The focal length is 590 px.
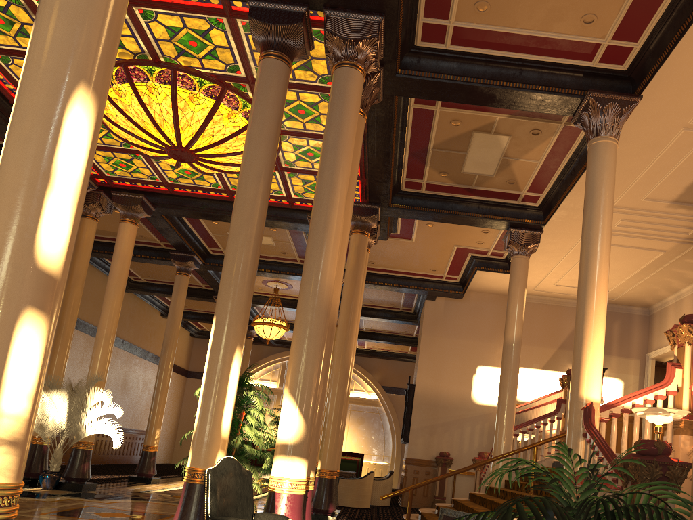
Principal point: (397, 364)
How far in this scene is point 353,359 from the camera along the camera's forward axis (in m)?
11.7

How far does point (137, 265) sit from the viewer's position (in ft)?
58.8

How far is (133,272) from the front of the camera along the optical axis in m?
18.7

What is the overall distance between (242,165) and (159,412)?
10030 millimetres

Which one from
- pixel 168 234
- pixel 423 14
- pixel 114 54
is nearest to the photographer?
pixel 114 54

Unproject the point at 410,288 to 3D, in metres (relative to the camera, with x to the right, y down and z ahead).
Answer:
(0.46, -2.11, 16.20)

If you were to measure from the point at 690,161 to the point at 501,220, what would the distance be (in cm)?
328

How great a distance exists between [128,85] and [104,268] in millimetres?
11076

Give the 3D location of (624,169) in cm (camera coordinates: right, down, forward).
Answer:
(378, -322, 970)

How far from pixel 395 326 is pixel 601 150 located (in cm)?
1516

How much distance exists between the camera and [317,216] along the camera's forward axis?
6131 millimetres

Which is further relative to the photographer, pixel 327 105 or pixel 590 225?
pixel 327 105

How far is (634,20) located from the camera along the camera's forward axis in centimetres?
644

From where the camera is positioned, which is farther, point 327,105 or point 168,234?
point 168,234

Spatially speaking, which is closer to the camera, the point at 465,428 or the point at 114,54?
the point at 114,54

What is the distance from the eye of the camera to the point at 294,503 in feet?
18.6

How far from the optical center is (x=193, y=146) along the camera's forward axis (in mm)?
9113

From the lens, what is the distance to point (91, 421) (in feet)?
37.0

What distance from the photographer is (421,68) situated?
24.0ft

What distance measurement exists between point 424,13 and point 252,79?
274cm

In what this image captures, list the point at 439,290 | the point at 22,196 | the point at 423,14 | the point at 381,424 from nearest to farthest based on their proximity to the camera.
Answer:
the point at 22,196 → the point at 423,14 → the point at 439,290 → the point at 381,424

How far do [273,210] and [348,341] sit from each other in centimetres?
368

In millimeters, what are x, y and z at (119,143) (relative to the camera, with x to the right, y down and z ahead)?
(-4900, -3927, 10427)
